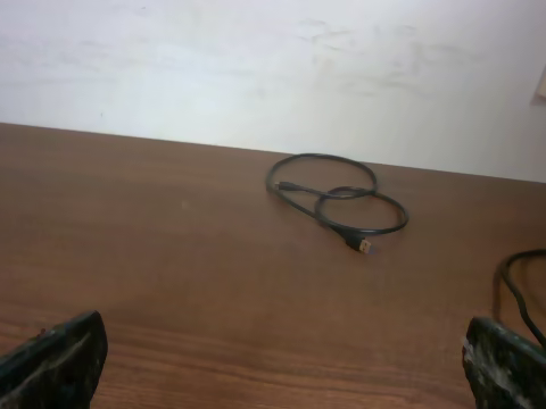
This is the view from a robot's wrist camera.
Prompt: Compare the depth of the point at 503,98 and the point at 470,306. Which is farther? Answer in a sentence.
Response: The point at 503,98 is farther.

Prompt: Find which of the point at 77,291 and the point at 65,126 lies farther from the camera. Answer in a sentence.
Response: The point at 65,126 is further.

Prompt: Which is nearest the camera out of the point at 206,94 and the point at 47,220? Answer in a sentence.
Response: The point at 47,220 is closer to the camera.

Prompt: How far off is the point at 284,208 from whoever took this picture? (Unit: millimeters) Answer in a sentence.
Response: It's 474 millimeters away.

Prompt: Give me the direct distance from the point at 77,291 to the point at 503,98. (Unit: millimeters) Tell me briefly.
Response: approx 612 millimeters

